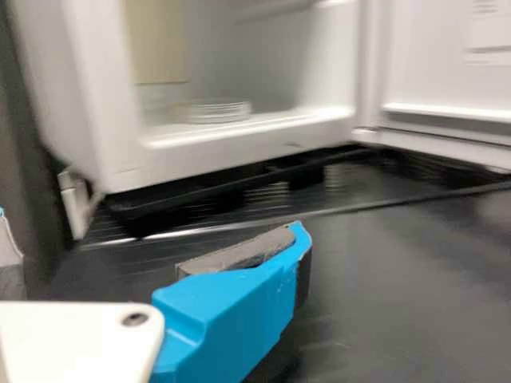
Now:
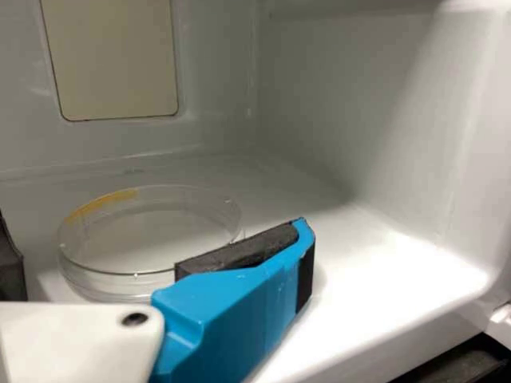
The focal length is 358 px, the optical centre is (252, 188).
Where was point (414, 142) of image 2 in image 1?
[316, 65]
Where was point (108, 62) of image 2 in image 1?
[149, 49]
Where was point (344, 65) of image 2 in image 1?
[282, 39]
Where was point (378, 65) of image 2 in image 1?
[297, 35]
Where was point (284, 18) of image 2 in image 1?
[247, 21]
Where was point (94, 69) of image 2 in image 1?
[142, 53]
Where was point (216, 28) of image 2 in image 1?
[207, 29]
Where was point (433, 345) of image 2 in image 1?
[330, 136]
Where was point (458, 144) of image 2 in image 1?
[331, 59]
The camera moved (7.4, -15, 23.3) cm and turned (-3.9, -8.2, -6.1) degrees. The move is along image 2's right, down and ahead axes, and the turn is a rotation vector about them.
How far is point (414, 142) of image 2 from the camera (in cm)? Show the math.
In image 1: (316, 65)
Lens distortion: small
With the camera's turn undone = (316, 65) rotated by (3.9, 8.2, 6.1) degrees = (388, 42)
Disparity in y = 42 - 142 = -100 px
Pixels from centre = 42 - 188 = -146 px
Depth = (focal length * move down - pixels from centre * move ahead) / disparity = (358 * (-15) - (-146) * 23.3) / (-100) = (-5370 - (-3401.8)) / (-100) = -1968.2 / (-100) = 19.7 cm
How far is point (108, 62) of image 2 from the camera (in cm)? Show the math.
In image 1: (149, 49)
Lens distortion: small
With the camera's turn undone = (149, 49) rotated by (3.9, 8.2, 6.1) degrees = (217, 17)
Disparity in x = 217 - 108 = 109 px
Pixels from centre = 217 - 252 = -35 px
Depth = (focal length * move right - pixels from centre * move ahead) / disparity = (358 * 7.4 - (-35) * 23.3) / 109 = (2649.2 - (-815.5)) / 109 = 3464.7 / 109 = 31.8 cm
